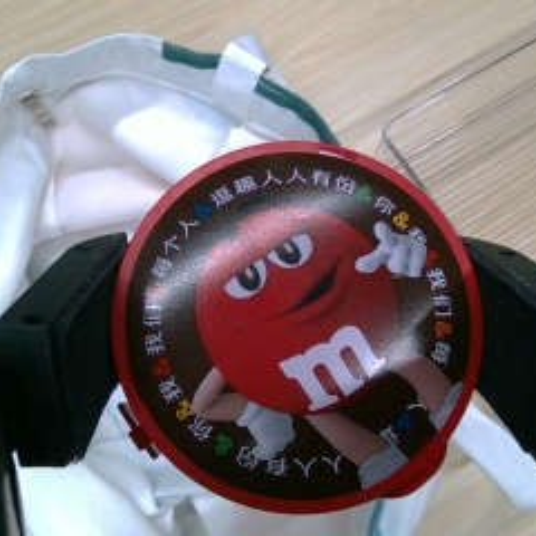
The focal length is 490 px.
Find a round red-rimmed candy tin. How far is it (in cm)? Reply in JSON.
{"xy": [298, 302], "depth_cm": 8.3}
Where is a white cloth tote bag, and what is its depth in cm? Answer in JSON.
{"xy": [119, 110], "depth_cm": 29.1}
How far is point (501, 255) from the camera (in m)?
0.092
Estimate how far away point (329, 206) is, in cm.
8.4
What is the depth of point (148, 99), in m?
0.289
